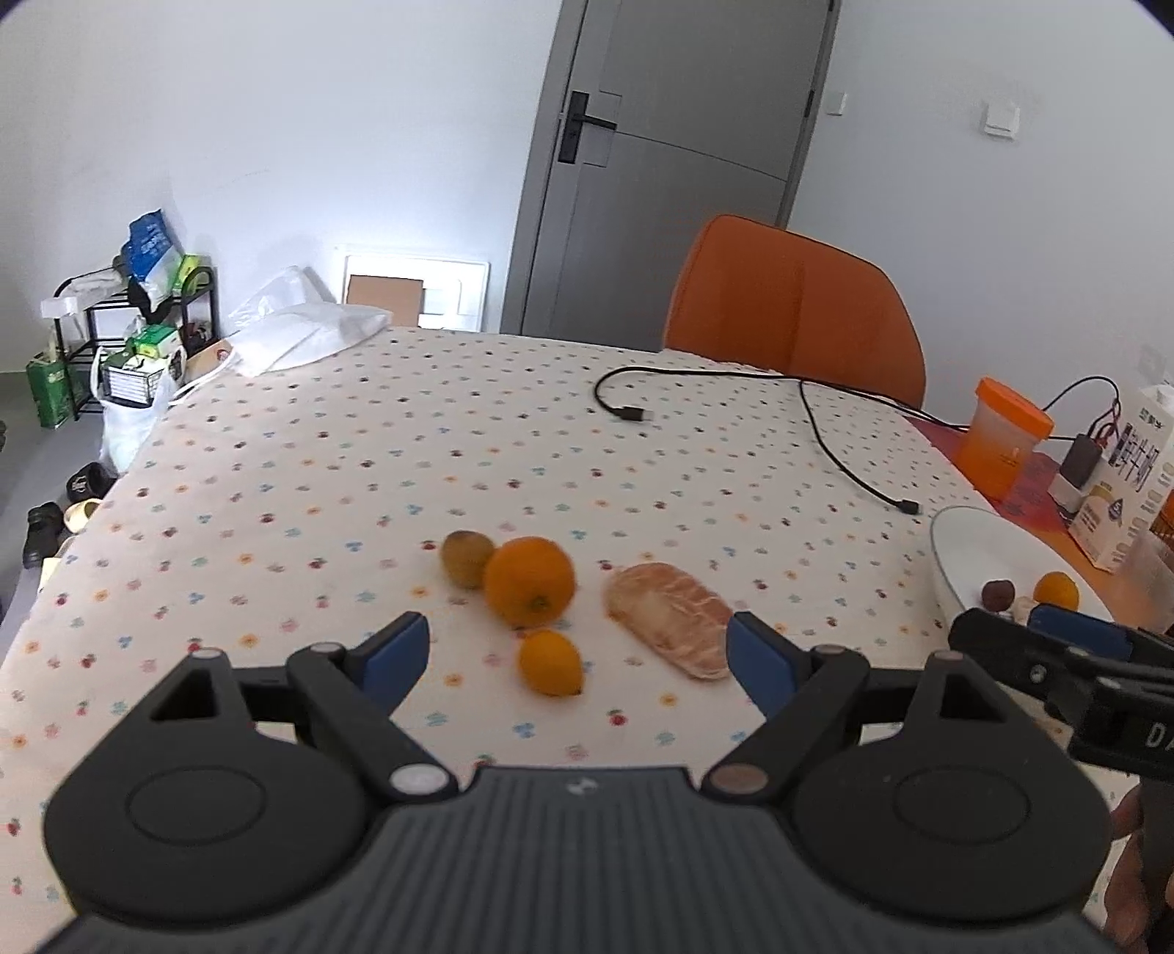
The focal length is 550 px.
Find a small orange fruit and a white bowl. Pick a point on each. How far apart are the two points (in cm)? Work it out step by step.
Small orange fruit: pixel (527, 581), depth ≈ 21.9 cm
White bowl: pixel (976, 548), depth ≈ 33.4 cm
Offset across the image ≈ 32.0 cm
Depth offset = 33.4 - 21.9 = 11.5 cm
Total distance = √(offset across the image² + depth offset²) = √(32.0² + 11.5²) = 34.0 cm
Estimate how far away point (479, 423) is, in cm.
37.6
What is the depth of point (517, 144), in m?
1.402
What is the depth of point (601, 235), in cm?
159.3
